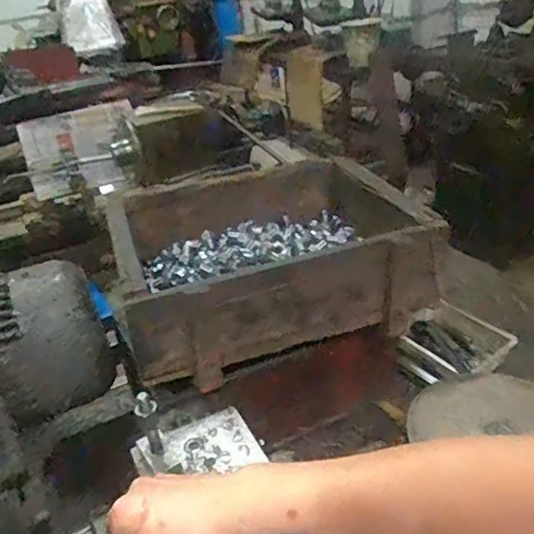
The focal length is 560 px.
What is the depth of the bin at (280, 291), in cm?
80.3
